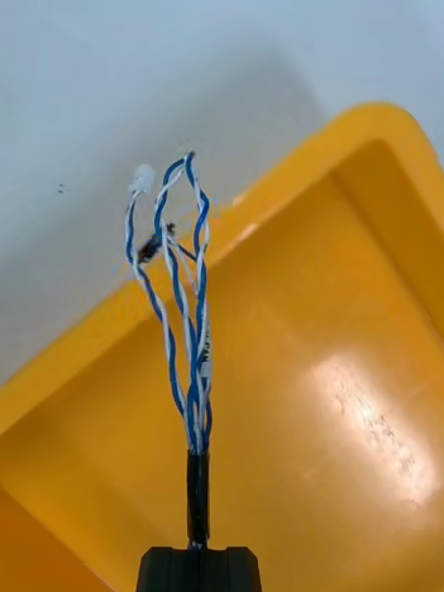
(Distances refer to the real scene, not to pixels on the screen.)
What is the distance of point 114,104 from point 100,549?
26.4 cm

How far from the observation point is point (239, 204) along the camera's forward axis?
0.718 feet

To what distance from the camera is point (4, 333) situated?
10.71 inches

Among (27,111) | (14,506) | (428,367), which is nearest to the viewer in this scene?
(27,111)

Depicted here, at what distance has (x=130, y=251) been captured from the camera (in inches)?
10.77

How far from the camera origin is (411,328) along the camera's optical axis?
31.3 cm

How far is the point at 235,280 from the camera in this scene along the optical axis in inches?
11.35

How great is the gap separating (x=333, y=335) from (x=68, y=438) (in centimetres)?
17.0

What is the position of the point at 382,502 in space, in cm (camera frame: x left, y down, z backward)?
(-10.9, 14.0, -33.4)

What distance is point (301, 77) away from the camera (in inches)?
10.94

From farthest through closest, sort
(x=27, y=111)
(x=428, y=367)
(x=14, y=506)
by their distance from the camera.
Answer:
(x=428, y=367)
(x=14, y=506)
(x=27, y=111)

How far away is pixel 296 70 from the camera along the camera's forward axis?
277 millimetres

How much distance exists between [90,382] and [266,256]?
0.125m

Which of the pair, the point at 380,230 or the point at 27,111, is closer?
the point at 27,111

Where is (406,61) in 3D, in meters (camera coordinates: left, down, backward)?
(-0.103, -0.131, -0.287)

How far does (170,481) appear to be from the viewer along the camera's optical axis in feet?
0.996

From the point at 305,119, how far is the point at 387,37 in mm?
63

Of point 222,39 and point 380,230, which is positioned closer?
point 222,39

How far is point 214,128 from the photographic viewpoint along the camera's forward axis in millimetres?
274

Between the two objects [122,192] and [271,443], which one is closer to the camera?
[122,192]

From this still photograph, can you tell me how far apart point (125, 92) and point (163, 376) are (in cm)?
15.7

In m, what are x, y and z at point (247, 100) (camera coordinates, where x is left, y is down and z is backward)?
(-0.013, -0.105, -0.275)

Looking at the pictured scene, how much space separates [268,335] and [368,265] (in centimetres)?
7.3
